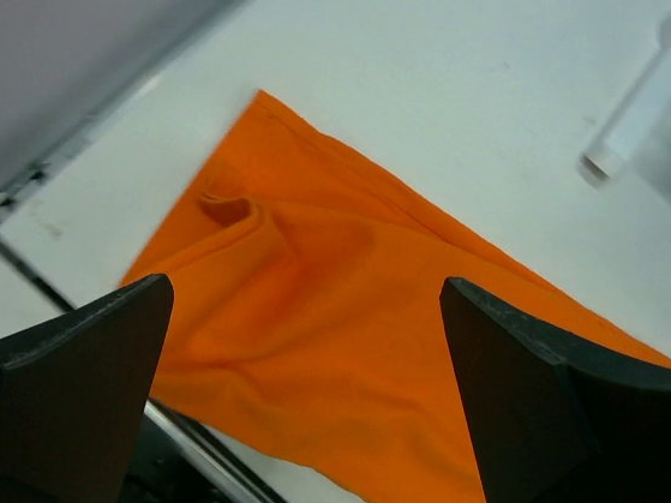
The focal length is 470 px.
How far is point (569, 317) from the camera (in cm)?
37.2
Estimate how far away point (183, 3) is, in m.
0.375
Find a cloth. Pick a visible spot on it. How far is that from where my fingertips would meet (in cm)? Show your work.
Where the fingertips would meet: at (306, 284), depth ≈ 14.9 cm
Cloth: at (309, 264), depth ≈ 35.4 cm
Ahead = object depth - fingertip depth = 35.4 - 14.9 = 20.5 cm
Right of the fingertips ≈ -0.6 cm
Down from the fingertips ≈ 0.8 cm
Straight-line distance = sqrt(ahead^2 + right^2 + down^2) = sqrt(20.5^2 + (-0.6)^2 + 0.8^2) = 20.5 cm
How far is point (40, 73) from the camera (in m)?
0.325
